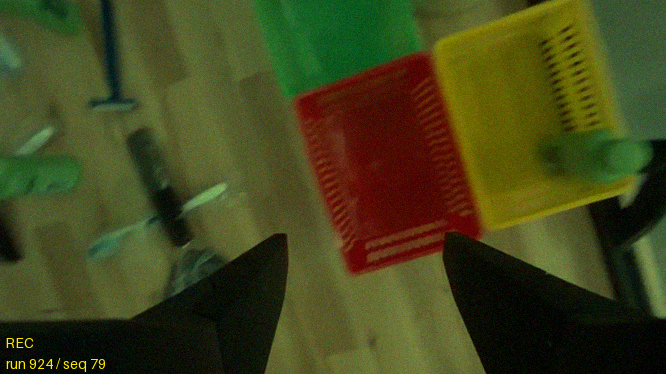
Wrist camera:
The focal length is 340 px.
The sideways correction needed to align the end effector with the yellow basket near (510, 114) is 14.5 cm to the right.
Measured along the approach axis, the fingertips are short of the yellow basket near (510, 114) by 21.5 cm.
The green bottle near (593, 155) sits 20.7 cm from the gripper's fingertips.
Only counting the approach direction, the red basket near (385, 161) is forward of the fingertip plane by 21.2 cm.
